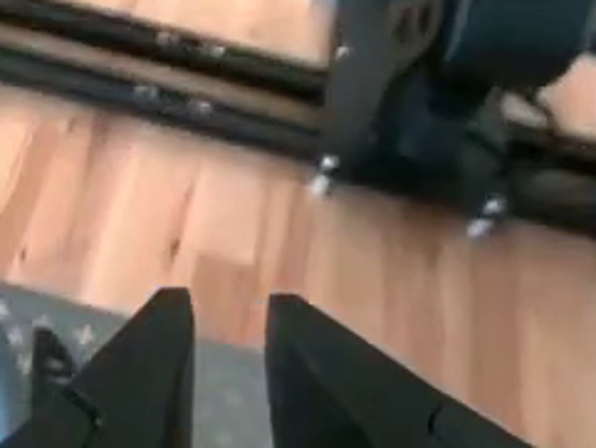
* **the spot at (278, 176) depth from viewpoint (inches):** 20.6
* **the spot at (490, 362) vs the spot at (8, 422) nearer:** spot at (8, 422)
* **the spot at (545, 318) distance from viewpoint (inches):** 20.4
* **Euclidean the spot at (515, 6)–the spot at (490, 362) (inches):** 7.9
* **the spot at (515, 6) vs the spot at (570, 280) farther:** spot at (570, 280)
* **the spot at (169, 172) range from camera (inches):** 19.7
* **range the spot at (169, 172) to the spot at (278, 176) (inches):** 2.8
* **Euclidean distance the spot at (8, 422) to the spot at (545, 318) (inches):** 15.8
